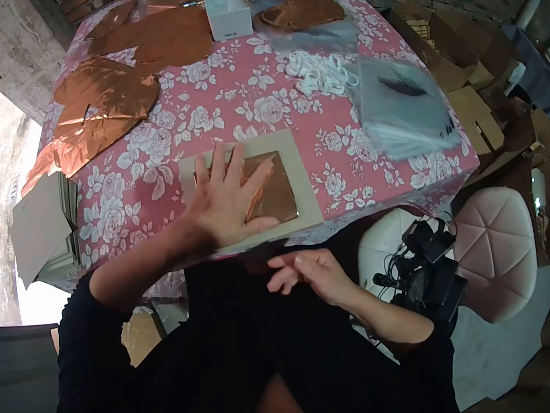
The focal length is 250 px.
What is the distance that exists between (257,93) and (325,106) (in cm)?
12.4

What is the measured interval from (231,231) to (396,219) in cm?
56.2

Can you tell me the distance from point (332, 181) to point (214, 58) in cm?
34.4

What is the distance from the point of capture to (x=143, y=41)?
465 mm

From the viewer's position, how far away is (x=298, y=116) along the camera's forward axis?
0.401 metres

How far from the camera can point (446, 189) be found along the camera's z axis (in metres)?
0.490

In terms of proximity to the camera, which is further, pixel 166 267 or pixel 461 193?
pixel 461 193

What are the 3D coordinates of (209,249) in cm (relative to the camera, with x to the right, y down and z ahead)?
(-8.7, 5.9, 32.1)

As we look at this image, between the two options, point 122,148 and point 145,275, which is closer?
point 145,275

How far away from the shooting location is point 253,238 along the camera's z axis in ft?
1.135

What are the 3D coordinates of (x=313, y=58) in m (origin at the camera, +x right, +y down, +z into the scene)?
(0.078, -0.274, 0.400)

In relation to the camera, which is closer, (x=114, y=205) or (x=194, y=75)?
(x=114, y=205)

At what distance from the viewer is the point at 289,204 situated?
35.8 centimetres

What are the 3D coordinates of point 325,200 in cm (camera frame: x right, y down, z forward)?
(7.5, -0.8, 36.4)

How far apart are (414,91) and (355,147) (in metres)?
0.216

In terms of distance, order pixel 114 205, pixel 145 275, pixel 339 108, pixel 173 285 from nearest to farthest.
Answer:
1. pixel 145 275
2. pixel 114 205
3. pixel 339 108
4. pixel 173 285

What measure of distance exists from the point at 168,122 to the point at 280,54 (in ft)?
0.864

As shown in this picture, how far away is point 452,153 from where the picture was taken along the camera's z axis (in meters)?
0.385

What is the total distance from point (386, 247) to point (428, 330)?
0.392 m

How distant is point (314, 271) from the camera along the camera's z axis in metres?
0.323

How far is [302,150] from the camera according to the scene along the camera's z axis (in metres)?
0.385

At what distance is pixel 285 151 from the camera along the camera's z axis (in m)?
0.383

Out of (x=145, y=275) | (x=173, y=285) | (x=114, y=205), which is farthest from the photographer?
(x=173, y=285)
